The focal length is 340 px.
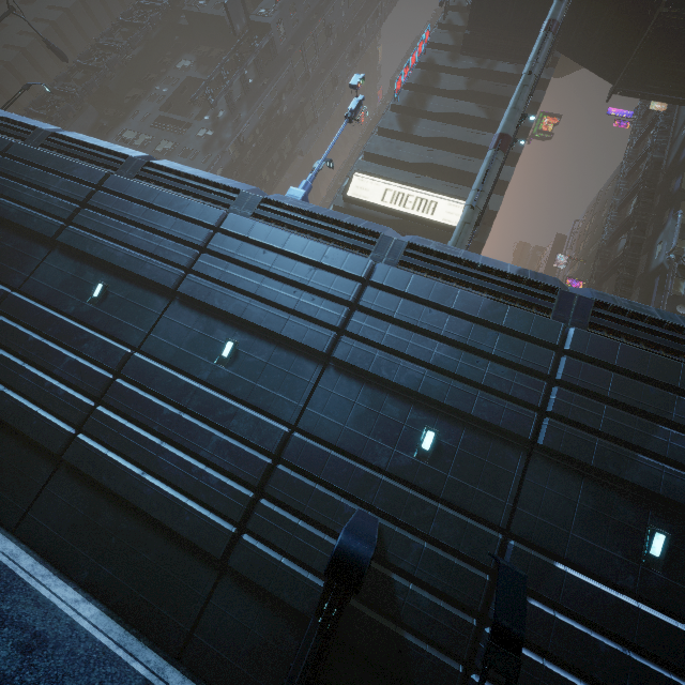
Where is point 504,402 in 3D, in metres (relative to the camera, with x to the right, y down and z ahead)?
(4.36, 1.63, 9.22)

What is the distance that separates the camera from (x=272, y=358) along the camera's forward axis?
10.7 m

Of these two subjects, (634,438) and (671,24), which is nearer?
(634,438)

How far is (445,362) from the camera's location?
32.1ft

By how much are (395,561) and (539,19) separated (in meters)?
37.8

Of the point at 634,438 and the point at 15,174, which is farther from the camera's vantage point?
the point at 15,174

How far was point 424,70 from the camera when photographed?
3162 centimetres

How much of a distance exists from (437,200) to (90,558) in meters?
26.7

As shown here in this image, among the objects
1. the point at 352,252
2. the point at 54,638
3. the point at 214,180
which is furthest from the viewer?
the point at 214,180

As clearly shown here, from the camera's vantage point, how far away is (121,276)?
41.0 feet

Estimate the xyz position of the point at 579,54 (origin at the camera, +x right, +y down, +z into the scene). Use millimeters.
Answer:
(18332, -22305, 26484)

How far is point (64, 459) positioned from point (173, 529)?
4121 mm

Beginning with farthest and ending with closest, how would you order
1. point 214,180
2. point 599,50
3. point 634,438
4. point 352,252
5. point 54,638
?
point 599,50
point 214,180
point 352,252
point 634,438
point 54,638

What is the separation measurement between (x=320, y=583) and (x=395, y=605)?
5.91 feet

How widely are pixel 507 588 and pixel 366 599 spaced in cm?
498

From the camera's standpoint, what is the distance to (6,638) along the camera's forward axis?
22.2 feet

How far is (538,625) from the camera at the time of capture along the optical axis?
7484mm

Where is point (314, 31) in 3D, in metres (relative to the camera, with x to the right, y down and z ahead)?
(-3.39, -37.14, 40.91)

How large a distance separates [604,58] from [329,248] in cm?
2989

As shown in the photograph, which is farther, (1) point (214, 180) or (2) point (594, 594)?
(1) point (214, 180)

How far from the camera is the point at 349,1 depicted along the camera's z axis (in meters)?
45.5

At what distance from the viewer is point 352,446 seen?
372 inches

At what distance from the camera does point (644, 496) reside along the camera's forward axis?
829cm
